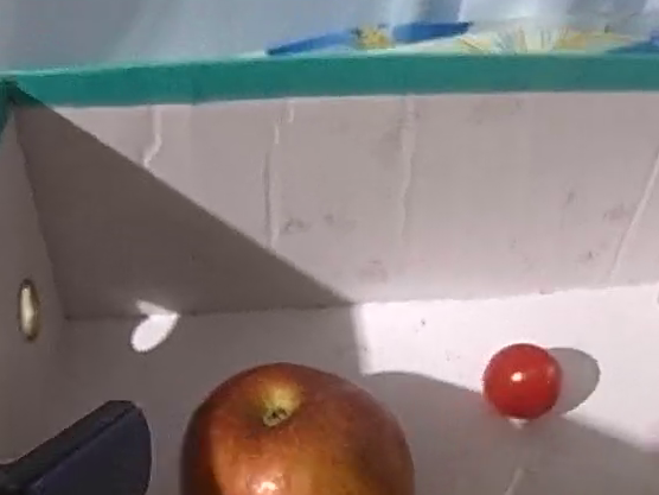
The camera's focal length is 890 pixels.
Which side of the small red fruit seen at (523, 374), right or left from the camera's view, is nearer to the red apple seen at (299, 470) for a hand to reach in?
Left
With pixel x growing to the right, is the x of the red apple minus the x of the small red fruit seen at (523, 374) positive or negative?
Negative
